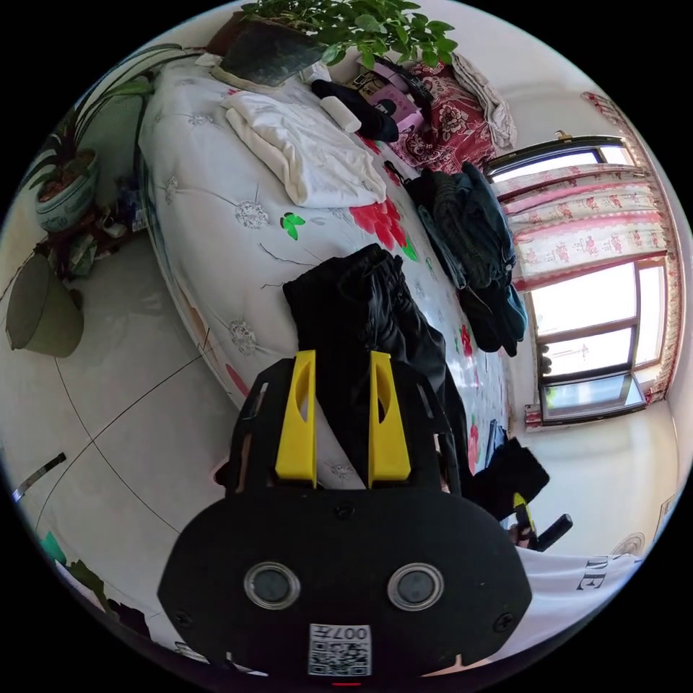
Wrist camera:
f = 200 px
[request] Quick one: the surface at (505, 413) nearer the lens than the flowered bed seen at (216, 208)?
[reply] no
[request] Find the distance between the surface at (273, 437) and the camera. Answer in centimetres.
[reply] Estimated at 7.0 cm.
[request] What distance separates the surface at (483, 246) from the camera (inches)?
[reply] That's 16.5 in.
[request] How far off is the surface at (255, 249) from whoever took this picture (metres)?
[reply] Its depth is about 0.147 m.
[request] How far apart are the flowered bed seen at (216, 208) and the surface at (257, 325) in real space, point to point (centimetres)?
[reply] About 11.1 cm apart.
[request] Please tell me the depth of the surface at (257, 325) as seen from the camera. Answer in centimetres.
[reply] Close to 15.2 cm.
